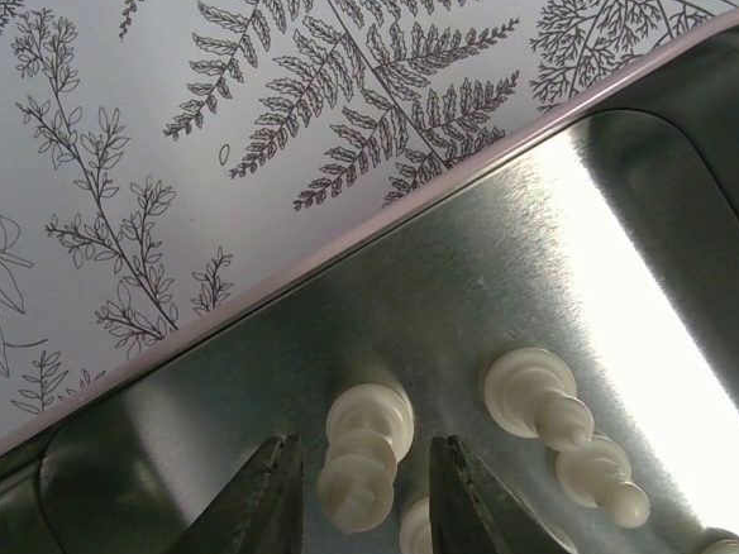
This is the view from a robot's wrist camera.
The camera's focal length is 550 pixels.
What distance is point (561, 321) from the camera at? 12.7 centimeters
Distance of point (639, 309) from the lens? 12.6 centimeters
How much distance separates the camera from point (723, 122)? 11.1 centimeters
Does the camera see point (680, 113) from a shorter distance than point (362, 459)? nope
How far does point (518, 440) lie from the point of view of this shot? 12.9 centimeters
